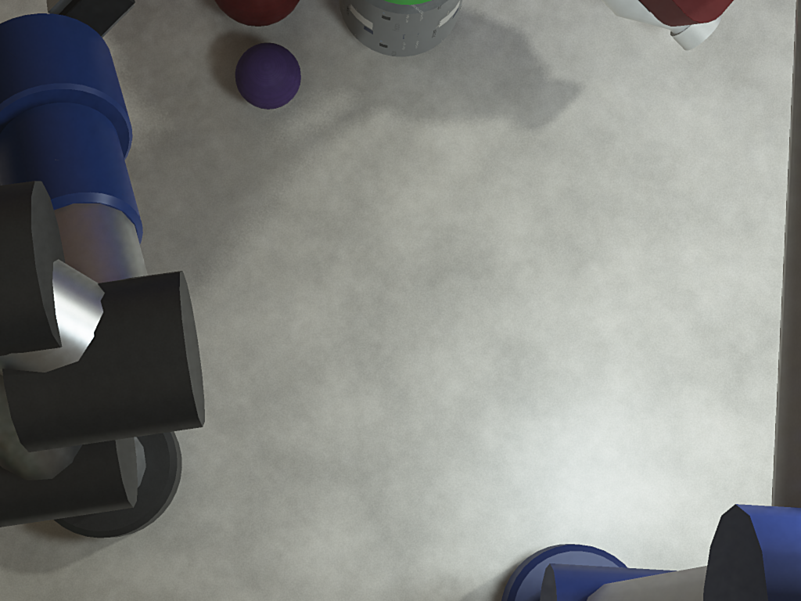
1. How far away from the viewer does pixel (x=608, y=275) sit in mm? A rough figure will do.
918
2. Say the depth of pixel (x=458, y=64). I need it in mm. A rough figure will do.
936
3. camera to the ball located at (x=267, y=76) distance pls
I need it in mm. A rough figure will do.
885
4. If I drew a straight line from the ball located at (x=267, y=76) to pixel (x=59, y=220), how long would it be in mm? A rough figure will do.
299
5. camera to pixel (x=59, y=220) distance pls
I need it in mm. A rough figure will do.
614
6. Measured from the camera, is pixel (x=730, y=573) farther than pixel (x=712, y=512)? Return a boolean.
false
